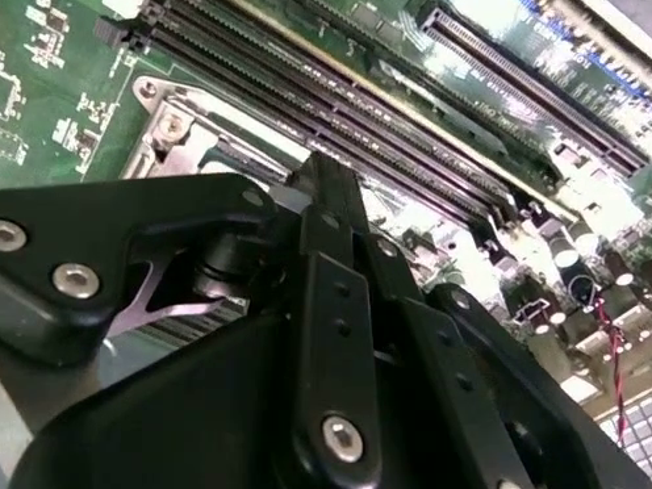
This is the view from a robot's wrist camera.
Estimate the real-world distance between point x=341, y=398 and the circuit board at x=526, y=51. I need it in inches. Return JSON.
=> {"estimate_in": 5.2}
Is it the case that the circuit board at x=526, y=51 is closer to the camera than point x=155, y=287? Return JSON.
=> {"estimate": false}
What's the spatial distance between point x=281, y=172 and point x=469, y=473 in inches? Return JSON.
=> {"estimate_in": 5.0}
